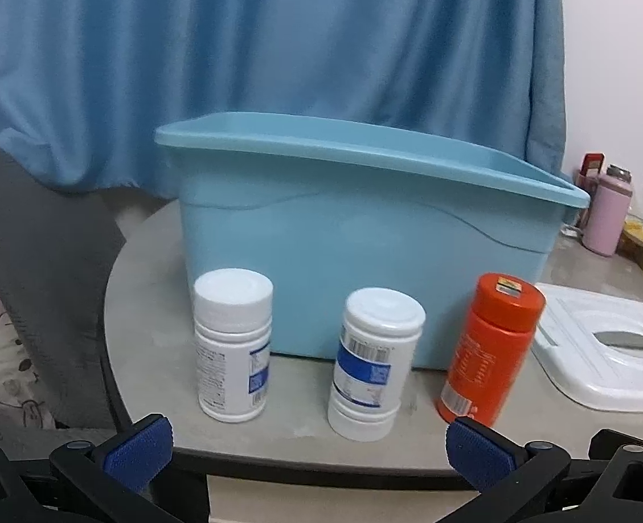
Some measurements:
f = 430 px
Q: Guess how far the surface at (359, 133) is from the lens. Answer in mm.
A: 458 millimeters.
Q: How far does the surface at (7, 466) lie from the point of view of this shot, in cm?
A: 6.6 centimeters.
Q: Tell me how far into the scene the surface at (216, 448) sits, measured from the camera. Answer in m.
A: 0.245 meters.
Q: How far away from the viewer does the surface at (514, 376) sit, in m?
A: 0.264 meters.
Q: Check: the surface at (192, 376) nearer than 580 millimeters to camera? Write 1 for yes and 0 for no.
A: 1
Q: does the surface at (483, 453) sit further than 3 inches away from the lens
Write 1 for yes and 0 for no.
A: 1
